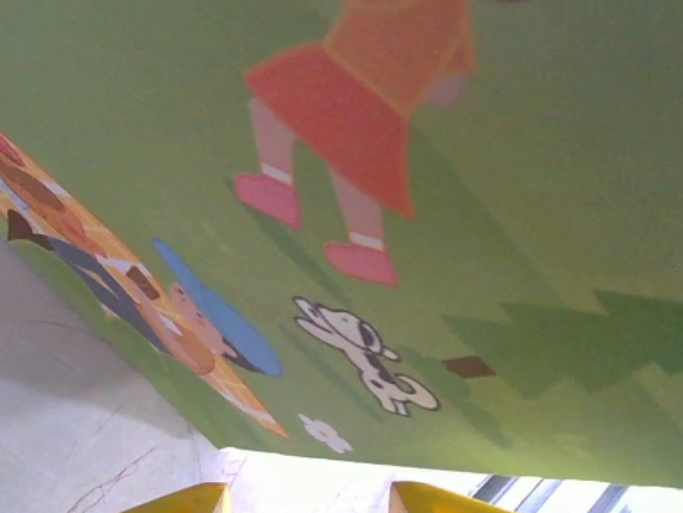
1. Which has the lower depth value, the point at column 488, row 279 or the point at column 141, row 482? Answer in a sentence.
Of the point at column 488, row 279 and the point at column 141, row 482, nearest the camera position is the point at column 488, row 279.
2. What's nearer the camera in this picture, the point at column 16, row 359 or the point at column 496, row 277? Answer in a sentence.
The nearer to the camera, of the point at column 16, row 359 and the point at column 496, row 277, is the point at column 496, row 277.
3. Estimate depth: the point at column 547, row 211. Report lengths in cm. Answer in a sentence.
The point at column 547, row 211 sits 4.6 centimeters from the camera.
4. The point at column 547, row 211 and the point at column 488, row 279: distance? Report lengths in cm. Answer in a sentence.
The point at column 488, row 279 lies at a distance from the point at column 547, row 211 of about 1.1 centimeters.
5. does the point at column 264, row 144 exceed 3 centimeters in distance from the camera
True or false?
True
6. I need the actual distance from the point at column 496, row 277 to the point at column 279, row 44, not the on-screen one. Report lengths in cm. Answer in a sentence.
Measured in 3D, the distance from the point at column 496, row 277 to the point at column 279, row 44 is 2.9 centimeters.
7. What's the distance to the point at column 279, row 44 from the camera position? Report lengths in cm. Answer in a sentence.
From the lens, the point at column 279, row 44 is about 5.2 centimeters away.
